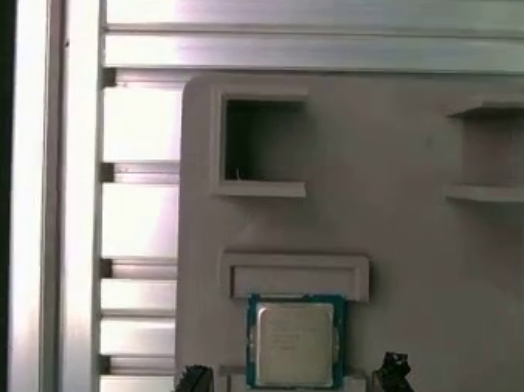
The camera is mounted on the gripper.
Question: Width across the chip at pixel [298, 341], please. Give it in mm. Digits only.
Answer: 38

Question: Report the depth value at the chip at pixel [298, 341]. Give it in mm. Digits only.
Answer: 236

